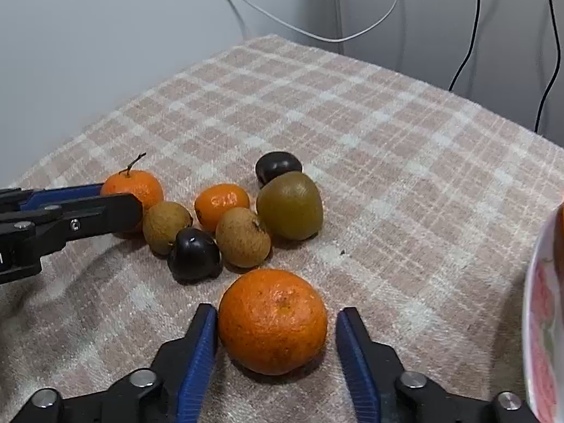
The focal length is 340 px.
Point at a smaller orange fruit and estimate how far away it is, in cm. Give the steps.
Location: (223, 196)
Edge pixels: (197, 218), (242, 188)
Apparent size = sqrt((242 - 197)^2 + (218 - 188)^2) = 54 px
Actual size ≈ 2.8 cm
Depth = focal length * actual size / apparent size = 340 * 2.8 / 54 = 17.6 cm
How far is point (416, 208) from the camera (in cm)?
16.8
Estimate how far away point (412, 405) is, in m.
0.067
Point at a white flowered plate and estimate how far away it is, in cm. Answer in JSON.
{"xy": [556, 314], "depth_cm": 10.0}
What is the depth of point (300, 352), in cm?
10.5
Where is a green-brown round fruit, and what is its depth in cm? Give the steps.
Location: (288, 203)
Edge pixels: (275, 177), (306, 238)
Apparent size = sqrt((306 - 275)^2 + (238 - 177)^2) = 68 px
Actual size ≈ 3.2 cm
Depth = focal length * actual size / apparent size = 340 * 3.2 / 68 = 16.0 cm
